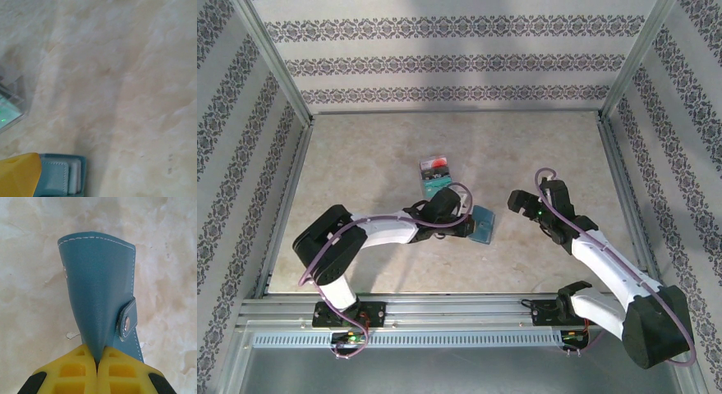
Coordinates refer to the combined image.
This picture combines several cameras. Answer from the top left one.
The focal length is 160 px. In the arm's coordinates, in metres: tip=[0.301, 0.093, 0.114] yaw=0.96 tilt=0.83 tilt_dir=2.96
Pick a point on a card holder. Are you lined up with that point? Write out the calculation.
Card holder: at (57, 175)
Spot straight below the gripper: (156, 154)
Gap right in the image ≈ -0.105 m
Gap up in the image ≈ -0.023 m
Image right, in the arm's axes = (cos(yaw), sin(yaw)) = (cos(0.96), sin(0.96)) = (0.574, 0.819)
Image up, in the arm's axes = (-sin(yaw), cos(yaw)) = (-0.819, 0.574)
Move = gap right × image right + gap up × image up = -0.105 × (0.574, 0.819) + (-0.023) × (-0.819, 0.574) = (-0.041, -0.099) m
Goal = tip + move = (0.301, 0.093) + (-0.041, -0.099) = (0.260, -0.006) m
Length of the move = √((-0.041)² + (-0.099)²) = 0.107 m
Lined up (within 0.02 m)? 0.107 ≥ 0.02, so no
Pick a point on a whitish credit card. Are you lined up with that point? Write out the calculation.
Whitish credit card: at (74, 177)
Spot straight below the gripper: (156, 154)
Gap right in the image ≈ -0.092 m
Gap up in the image ≈ -0.027 m
Image right, in the arm's axes = (cos(yaw), sin(yaw)) = (cos(0.96), sin(0.96)) = (0.574, 0.819)
Image up, in the arm's axes = (-sin(yaw), cos(yaw)) = (-0.819, 0.574)
Move = gap right × image right + gap up × image up = -0.092 × (0.574, 0.819) + (-0.027) × (-0.819, 0.574) = (-0.031, -0.091) m
Goal = tip + move = (0.301, 0.093) + (-0.031, -0.091) = (0.270, 0.002) m
Length of the move = √((-0.031)² + (-0.091)²) = 0.096 m
Lined up (within 0.02 m)? 0.096 ≥ 0.02, so no
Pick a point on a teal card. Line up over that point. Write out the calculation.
Teal card: at (0, 113)
Spot straight below the gripper: (156, 154)
Gap right in the image ≈ -0.259 m
Gap up in the image ≈ 0.064 m
Image right, in the arm's axes = (cos(yaw), sin(yaw)) = (cos(0.96), sin(0.96)) = (0.574, 0.819)
Image up, in the arm's axes = (-sin(yaw), cos(yaw)) = (-0.819, 0.574)
Move = gap right × image right + gap up × image up = -0.259 × (0.574, 0.819) + 0.064 × (-0.819, 0.574) = (-0.201, -0.175) m
Goal = tip + move = (0.301, 0.093) + (-0.201, -0.175) = (0.100, -0.082) m
Length of the move = √((-0.201)² + (-0.175)²) = 0.267 m
Lined up before the move (within 0.02 m)? 0.267 ≥ 0.02, so no
